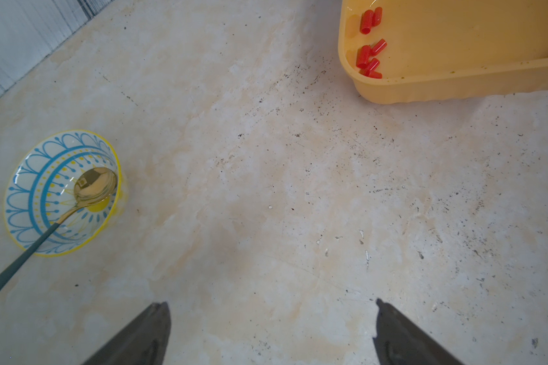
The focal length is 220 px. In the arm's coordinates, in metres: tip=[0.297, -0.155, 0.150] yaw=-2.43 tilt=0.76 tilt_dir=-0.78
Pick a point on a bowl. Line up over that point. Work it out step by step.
Bowl: at (26, 195)
Where the gripper would land: (272, 276)
Offset right in the image: about -0.253 m
Offset up in the image: about 0.078 m
Image right, in the arm's axes = (cos(yaw), sin(yaw)) = (cos(-2.43), sin(-2.43)) = (-0.757, -0.653)
Image up, in the arm's axes = (-sin(yaw), cos(yaw)) = (0.653, -0.757)
Move = offset right * image right + offset up * image up = -0.253 * (-0.757, -0.653) + 0.078 * (0.653, -0.757) = (0.242, 0.106) m
Target = tip + move = (0.297, -0.155) + (0.242, 0.106) = (0.539, -0.049) m
Length of the move = sqrt(0.242^2 + 0.106^2) = 0.264 m
Lined up before moving (within 0.02 m)? 0.264 >= 0.02, so no
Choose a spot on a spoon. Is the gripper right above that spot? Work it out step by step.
Spoon: at (95, 182)
Where the gripper would land: (272, 276)
Offset right in the image: about -0.195 m
Offset up in the image: about 0.094 m
Image right, in the arm's axes = (cos(yaw), sin(yaw)) = (cos(-2.43), sin(-2.43)) = (-0.757, -0.653)
Image up, in the arm's axes = (-sin(yaw), cos(yaw)) = (0.653, -0.757)
Move = offset right * image right + offset up * image up = -0.195 * (-0.757, -0.653) + 0.094 * (0.653, -0.757) = (0.209, 0.056) m
Target = tip + move = (0.297, -0.155) + (0.209, 0.056) = (0.506, -0.099) m
Length of the move = sqrt(0.209^2 + 0.056^2) = 0.216 m
Lined up (within 0.02 m)? 0.216 >= 0.02, so no
